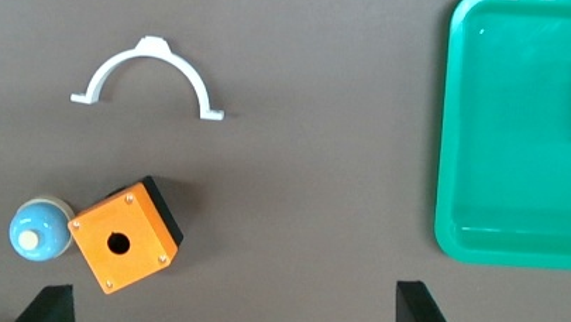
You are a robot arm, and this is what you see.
How far are the gripper fingertips from the orange box @ [129, 236]? 36.7 cm.
does the gripper need to shift left to line up with the white clip
Return a boolean. True
As viewed from the wrist camera, by how much is the white clip above or below the gripper's line? Up: 6.3 cm.
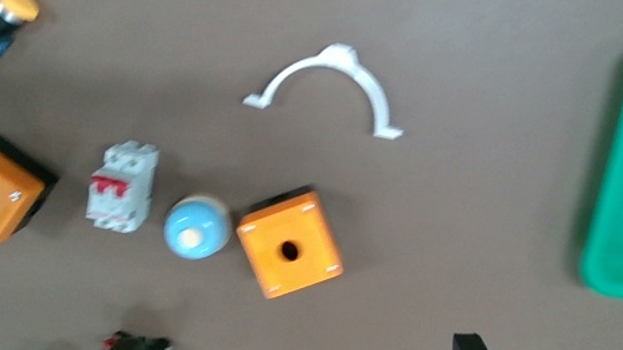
How far are the gripper fingertips from the white clip @ [338, 58]? 37.0 cm.
does the gripper need to shift left to line up with the orange box @ [284, 233]
Return a boolean. True
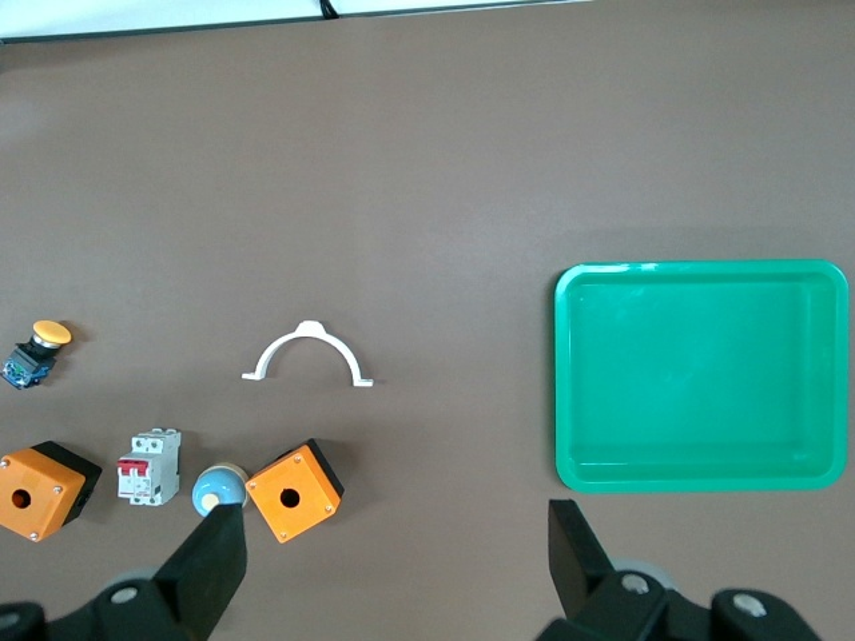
How far are the gripper fingertips from the orange box @ [298, 490]? 43.3 cm.
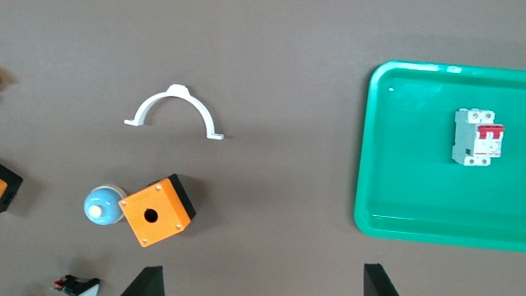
How far are the gripper fingertips from the green tray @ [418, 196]? 42.8 cm.
